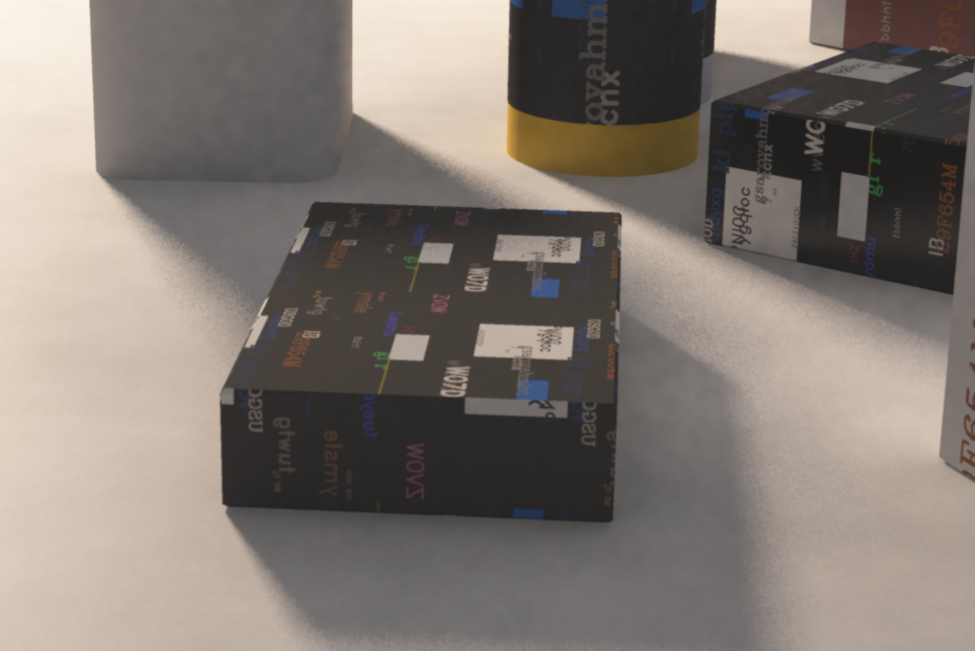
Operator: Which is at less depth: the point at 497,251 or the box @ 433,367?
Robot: the box @ 433,367
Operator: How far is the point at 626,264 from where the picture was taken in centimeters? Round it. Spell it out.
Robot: fifty-six centimetres
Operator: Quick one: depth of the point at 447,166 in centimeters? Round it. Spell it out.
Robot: sixty-five centimetres
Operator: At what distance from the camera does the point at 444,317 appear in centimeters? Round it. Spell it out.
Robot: forty-five centimetres
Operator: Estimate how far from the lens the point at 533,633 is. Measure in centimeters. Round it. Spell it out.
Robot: thirty-seven centimetres
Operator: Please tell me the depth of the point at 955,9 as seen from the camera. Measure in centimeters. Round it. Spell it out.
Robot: seventy-seven centimetres
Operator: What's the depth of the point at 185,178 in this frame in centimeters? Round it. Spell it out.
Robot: sixty-three centimetres
